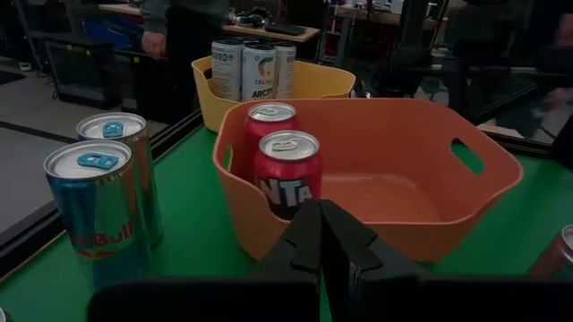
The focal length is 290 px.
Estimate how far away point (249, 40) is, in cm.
53.5
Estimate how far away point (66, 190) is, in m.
0.185
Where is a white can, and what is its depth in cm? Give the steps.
Position in the image: (260, 54)
Opposite edges: (243, 72), (275, 73)
Apparent size = √((275 − 243)² + (73 − 72)²) = 32 px
Physical size ≈ 5.6 cm
Distance from the camera = focal length × physical size ÷ apparent size = 290 × 5.6 ÷ 32 = 50.8 cm
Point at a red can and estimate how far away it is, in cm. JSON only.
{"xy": [287, 157], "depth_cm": 24.3}
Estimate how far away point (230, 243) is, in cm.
32.5
